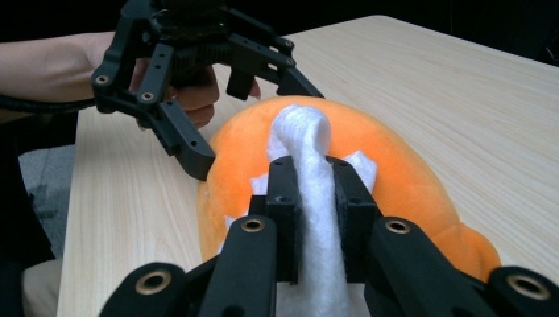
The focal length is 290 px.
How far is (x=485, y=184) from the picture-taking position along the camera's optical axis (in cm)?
23.9

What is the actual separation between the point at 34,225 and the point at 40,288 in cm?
16.5

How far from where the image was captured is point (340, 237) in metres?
0.079

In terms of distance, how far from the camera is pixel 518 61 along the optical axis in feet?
1.344

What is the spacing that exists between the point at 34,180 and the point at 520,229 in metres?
1.744

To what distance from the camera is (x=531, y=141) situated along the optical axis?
276 mm

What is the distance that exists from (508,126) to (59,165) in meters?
1.732

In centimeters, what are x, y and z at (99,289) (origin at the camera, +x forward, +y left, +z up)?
(19.5, 12.3, -9.0)

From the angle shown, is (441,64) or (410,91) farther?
(441,64)

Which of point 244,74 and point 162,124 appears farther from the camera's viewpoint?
point 244,74

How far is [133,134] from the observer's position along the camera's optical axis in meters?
0.341

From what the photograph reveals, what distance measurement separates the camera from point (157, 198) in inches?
10.10

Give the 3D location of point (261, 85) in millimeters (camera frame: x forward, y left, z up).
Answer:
(414, 25, 105)

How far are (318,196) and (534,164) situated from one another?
0.272 meters

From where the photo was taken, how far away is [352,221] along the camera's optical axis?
0.240 feet

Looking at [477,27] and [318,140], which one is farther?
[477,27]

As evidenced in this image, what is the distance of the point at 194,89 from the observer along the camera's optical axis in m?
0.212
